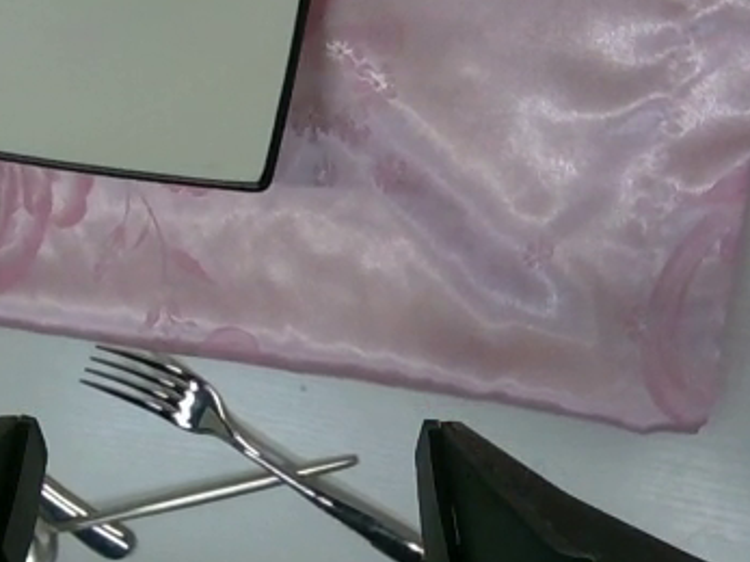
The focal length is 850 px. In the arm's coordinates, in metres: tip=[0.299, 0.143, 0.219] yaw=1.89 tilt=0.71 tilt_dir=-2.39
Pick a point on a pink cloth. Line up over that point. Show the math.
Pink cloth: pixel (502, 215)
Spot straight below the gripper: (418, 268)
Offset right in the picture ≈ 0.029 m
Offset up in the picture ≈ 0.022 m
Picture right, in the arm's axes = (cos(yaw), sin(yaw)) = (cos(1.89), sin(1.89)) = (-0.314, 0.949)
Picture up, in the arm's axes = (-sin(yaw), cos(yaw)) = (-0.949, -0.314)
Move = offset right * picture right + offset up * picture up = 0.029 * (-0.314, 0.949) + 0.022 * (-0.949, -0.314) = (-0.030, 0.021) m
Target = tip + move = (0.299, 0.143) + (-0.030, 0.021) = (0.269, 0.164) m
Distance to move = sqrt((-0.030)^2 + 0.021^2) = 0.037 m
Already lined up (within 0.02 m)? 0.037 >= 0.02, so no
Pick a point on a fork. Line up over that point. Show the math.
Fork: pixel (161, 387)
Spot straight below the gripper: (418, 268)
Offset right in the picture ≈ -0.114 m
Offset up in the picture ≈ -0.061 m
Picture right, in the arm's axes = (cos(yaw), sin(yaw)) = (cos(1.89), sin(1.89)) = (-0.314, 0.949)
Picture up, in the arm's axes = (-sin(yaw), cos(yaw)) = (-0.949, -0.314)
Move = offset right * picture right + offset up * picture up = -0.114 * (-0.314, 0.949) + (-0.061) * (-0.949, -0.314) = (0.094, -0.089) m
Target = tip + move = (0.299, 0.143) + (0.094, -0.089) = (0.393, 0.054) m
Distance to move = sqrt(0.094^2 + (-0.089)^2) = 0.129 m
Already lined up (within 0.02 m)? 0.129 >= 0.02, so no
